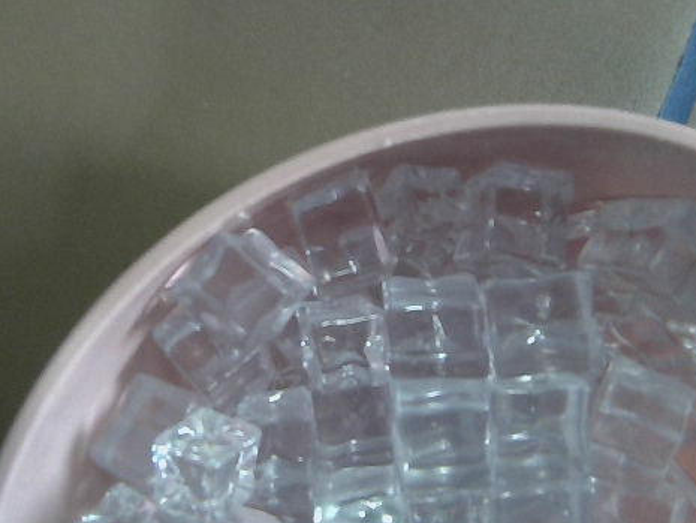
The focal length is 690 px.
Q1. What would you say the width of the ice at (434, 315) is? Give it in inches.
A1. about 0.9 inches

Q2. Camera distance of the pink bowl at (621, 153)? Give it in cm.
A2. about 13.6 centimeters

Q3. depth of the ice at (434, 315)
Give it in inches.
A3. about 6.6 inches

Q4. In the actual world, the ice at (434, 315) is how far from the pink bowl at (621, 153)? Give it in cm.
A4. about 5.7 centimeters

